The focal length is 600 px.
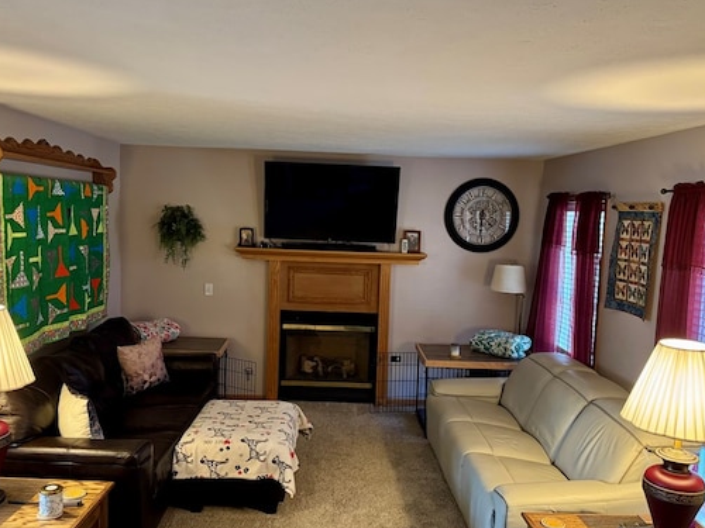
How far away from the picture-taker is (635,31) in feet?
5.56

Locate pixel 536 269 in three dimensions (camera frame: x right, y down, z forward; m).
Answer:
(1.72, 0.05, 5.60)

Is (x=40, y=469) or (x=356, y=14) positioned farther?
(x=40, y=469)

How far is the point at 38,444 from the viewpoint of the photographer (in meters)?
3.04

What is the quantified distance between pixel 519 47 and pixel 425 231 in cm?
387

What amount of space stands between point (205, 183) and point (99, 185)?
977mm

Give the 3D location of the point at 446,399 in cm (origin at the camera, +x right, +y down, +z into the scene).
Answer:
(73, 106, 463)

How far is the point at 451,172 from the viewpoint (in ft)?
18.7

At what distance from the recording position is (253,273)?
5.67m

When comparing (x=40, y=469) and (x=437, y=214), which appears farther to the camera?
(x=437, y=214)

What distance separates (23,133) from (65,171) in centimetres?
75

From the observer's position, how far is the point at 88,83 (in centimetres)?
265

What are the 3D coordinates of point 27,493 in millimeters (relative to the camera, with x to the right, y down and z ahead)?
(-1468, 1039, 2660)

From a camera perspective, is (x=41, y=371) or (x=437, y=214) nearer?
(x=41, y=371)

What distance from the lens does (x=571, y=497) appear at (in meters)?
2.80

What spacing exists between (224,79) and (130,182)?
3.46m

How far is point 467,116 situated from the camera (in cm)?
316

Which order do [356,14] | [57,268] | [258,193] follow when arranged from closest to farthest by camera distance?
[356,14], [57,268], [258,193]

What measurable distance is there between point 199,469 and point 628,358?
2825 mm

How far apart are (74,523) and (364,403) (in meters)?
3.57

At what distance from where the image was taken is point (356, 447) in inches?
185

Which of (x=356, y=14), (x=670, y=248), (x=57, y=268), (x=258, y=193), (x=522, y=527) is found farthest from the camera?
(x=258, y=193)

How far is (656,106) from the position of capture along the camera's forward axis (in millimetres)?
2718
